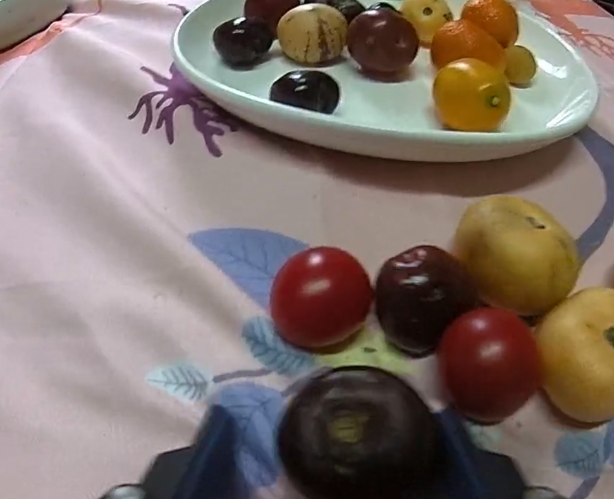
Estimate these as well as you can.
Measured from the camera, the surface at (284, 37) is 234 millimeters away.
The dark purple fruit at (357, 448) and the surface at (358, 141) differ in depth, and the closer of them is the dark purple fruit at (357, 448).
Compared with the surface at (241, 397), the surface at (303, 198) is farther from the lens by 53 millimeters.
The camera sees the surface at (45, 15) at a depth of 379 millimeters.
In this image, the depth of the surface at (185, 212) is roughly 176 millimeters.
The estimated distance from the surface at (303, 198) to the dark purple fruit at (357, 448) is 109 millimeters.
